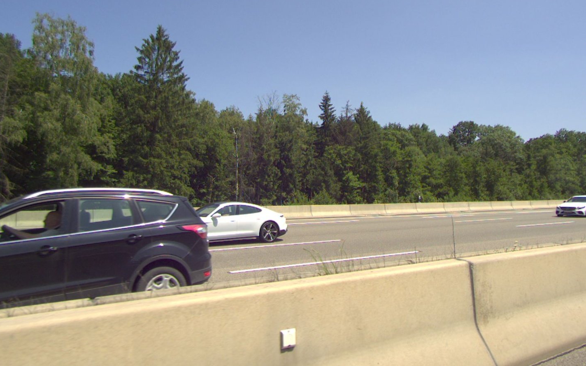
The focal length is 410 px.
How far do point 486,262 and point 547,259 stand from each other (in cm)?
101

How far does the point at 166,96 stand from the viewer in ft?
153

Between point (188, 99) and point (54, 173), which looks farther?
point (188, 99)

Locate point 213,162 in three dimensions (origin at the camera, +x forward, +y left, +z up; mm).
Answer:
(54957, 10902, 2665)

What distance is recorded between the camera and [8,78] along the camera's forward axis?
44122 mm

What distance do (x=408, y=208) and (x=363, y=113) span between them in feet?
133

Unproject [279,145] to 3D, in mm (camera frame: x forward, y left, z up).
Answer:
(62470, 2166, 5542)

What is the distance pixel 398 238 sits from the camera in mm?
13762

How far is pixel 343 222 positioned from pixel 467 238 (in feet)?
24.3

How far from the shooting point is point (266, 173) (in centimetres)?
5534

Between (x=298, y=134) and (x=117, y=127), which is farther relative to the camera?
(x=298, y=134)

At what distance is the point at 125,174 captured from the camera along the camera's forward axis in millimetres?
49170

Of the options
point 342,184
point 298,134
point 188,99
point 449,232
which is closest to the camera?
point 449,232

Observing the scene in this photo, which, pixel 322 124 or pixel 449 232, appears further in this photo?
pixel 322 124

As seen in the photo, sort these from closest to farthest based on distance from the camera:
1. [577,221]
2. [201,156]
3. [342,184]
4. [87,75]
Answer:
[577,221] → [87,75] → [201,156] → [342,184]

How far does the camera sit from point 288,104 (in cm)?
6685

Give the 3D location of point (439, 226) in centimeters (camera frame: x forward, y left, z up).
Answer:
(1836, -646, -184)

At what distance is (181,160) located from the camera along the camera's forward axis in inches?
1989

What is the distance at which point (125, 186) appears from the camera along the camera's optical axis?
47.4m

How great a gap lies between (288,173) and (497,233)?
4791 centimetres

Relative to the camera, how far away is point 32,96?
37024 millimetres

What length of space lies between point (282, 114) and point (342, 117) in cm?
1441

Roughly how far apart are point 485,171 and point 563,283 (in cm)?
8429
